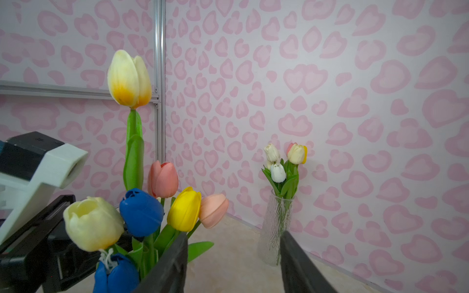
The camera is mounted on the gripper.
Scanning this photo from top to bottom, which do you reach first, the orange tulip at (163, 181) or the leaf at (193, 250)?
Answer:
the orange tulip
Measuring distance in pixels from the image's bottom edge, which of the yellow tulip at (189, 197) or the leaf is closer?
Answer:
the leaf
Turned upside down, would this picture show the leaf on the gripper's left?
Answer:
no
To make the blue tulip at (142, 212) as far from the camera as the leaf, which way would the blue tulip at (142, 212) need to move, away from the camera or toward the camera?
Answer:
away from the camera
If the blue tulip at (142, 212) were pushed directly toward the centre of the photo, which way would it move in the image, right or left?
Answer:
right
